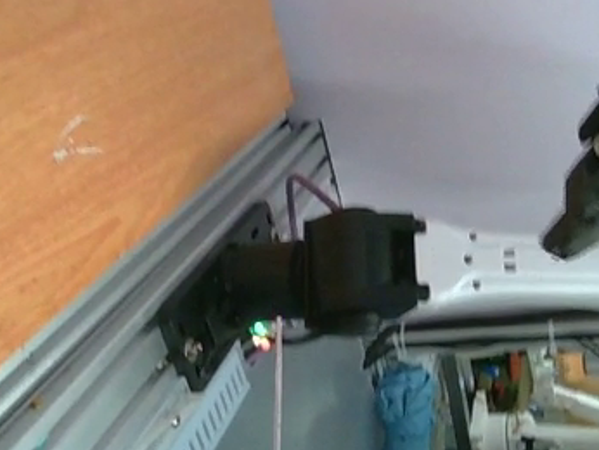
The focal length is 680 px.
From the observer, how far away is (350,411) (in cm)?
78.7

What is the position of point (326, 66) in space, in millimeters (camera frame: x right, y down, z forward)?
(29, -174, 761)

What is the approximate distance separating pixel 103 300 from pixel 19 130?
0.361 feet

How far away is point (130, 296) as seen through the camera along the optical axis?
16.73 inches

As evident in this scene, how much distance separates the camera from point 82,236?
387 mm

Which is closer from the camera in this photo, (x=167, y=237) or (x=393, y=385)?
(x=167, y=237)

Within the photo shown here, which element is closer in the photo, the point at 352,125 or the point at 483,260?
the point at 483,260

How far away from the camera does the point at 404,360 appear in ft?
2.90

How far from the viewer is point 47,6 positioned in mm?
382

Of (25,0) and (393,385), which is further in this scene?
(393,385)

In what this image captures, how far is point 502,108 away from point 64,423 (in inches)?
21.90

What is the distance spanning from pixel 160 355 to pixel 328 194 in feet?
1.29

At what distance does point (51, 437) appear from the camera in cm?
34.5

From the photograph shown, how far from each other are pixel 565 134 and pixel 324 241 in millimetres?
382

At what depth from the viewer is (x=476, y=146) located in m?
0.76

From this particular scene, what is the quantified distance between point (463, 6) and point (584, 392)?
3.075 feet

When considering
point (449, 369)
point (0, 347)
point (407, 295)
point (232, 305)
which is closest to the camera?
point (0, 347)

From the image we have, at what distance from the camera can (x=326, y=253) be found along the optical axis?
1.523ft

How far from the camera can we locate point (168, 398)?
17.27 inches

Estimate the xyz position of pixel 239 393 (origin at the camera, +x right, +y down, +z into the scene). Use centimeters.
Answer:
(-4.8, 13.6, 53.7)

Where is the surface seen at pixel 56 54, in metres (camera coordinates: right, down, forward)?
(-0.138, -0.096, 0.384)

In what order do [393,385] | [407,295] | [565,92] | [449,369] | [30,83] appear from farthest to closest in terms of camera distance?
[449,369] > [393,385] > [565,92] > [407,295] > [30,83]

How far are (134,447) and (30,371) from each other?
9.6 cm
